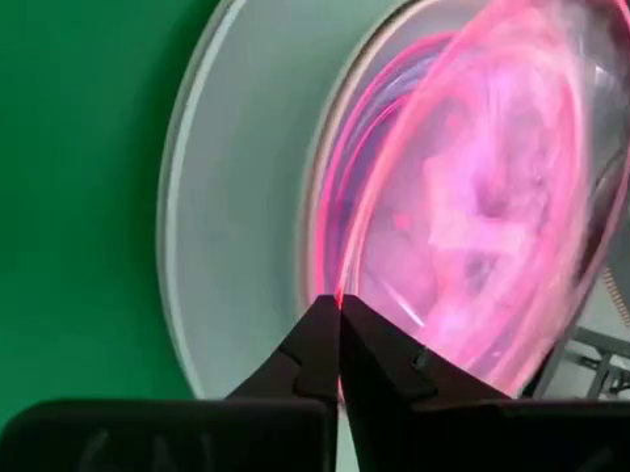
Q: the camera and point (17, 211) less than 20 cm apart? Return JSON.
A: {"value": true}
Q: how much farther is point (376, 147) compared to point (32, 222)
(Unit: centimeters) Return JSON.
A: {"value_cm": 6.0}
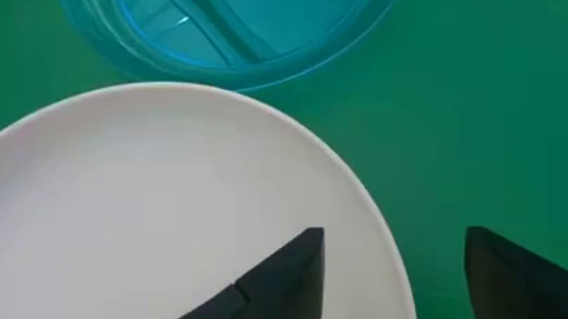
Q: the camera and point (277, 192) less than 38 cm apart? Return JSON.
A: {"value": true}
Q: how much farther is point (234, 18) compared to point (212, 286)
(Unit: centimeters) Return JSON.
A: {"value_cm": 4.1}
